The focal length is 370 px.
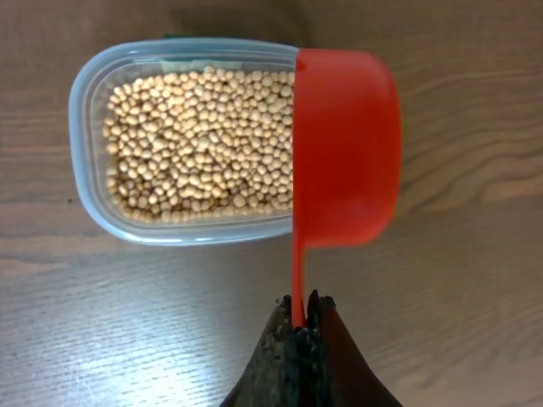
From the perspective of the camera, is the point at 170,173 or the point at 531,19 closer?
the point at 170,173

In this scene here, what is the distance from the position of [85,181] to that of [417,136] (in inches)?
10.58

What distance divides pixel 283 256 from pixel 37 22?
245mm

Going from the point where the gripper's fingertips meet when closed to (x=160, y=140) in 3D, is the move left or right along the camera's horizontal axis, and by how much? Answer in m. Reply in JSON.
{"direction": "left", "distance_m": 0.075}

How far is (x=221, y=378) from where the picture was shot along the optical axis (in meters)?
0.31

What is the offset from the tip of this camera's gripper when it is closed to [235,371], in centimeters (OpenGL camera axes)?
(-3.5, -10.8, -21.9)

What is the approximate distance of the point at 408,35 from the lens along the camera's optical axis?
0.31 metres

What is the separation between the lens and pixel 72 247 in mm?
277

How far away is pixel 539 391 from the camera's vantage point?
1.279 ft

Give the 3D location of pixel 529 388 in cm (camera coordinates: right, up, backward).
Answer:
(28.6, -20.5, -38.6)

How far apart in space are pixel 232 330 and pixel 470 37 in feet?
1.11

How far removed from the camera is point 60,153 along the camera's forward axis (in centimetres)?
26.9

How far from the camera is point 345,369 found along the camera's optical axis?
0.06m

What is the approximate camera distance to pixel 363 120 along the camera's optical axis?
9.1 cm

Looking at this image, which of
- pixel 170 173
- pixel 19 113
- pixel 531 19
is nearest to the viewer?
pixel 170 173

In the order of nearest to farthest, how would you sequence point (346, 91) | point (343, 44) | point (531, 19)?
1. point (346, 91)
2. point (343, 44)
3. point (531, 19)

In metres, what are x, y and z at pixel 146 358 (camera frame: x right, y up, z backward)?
(-0.099, -0.124, -0.297)

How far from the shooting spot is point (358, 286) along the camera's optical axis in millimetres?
329

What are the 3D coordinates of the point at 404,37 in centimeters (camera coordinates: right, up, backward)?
(11.7, 14.5, -31.3)

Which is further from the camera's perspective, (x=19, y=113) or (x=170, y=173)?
(x=19, y=113)

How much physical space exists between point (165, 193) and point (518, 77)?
0.35 meters

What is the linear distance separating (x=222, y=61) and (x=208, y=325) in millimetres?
204

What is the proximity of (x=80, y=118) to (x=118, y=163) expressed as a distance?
3.3cm

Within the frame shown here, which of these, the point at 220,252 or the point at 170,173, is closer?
the point at 170,173

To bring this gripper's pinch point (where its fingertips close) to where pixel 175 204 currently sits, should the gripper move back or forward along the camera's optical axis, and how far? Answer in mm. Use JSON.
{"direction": "forward", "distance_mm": 142}

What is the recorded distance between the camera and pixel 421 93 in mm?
323

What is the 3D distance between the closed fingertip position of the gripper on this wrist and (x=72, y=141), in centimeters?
17.1
